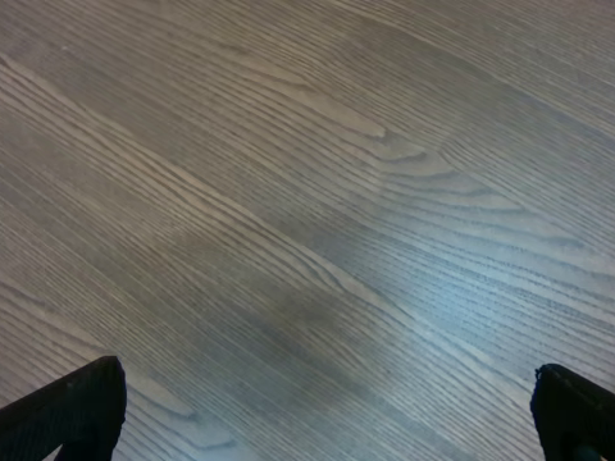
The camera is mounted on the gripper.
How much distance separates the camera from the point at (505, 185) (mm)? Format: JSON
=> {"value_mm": 338}
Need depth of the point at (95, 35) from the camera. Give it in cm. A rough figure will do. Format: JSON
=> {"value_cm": 40}
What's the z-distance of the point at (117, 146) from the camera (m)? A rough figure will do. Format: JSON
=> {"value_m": 0.38}
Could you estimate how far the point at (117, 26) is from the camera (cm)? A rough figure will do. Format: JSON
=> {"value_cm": 40}
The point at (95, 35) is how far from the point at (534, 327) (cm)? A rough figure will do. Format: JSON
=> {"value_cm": 47}
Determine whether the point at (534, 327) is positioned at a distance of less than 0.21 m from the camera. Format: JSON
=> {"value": false}
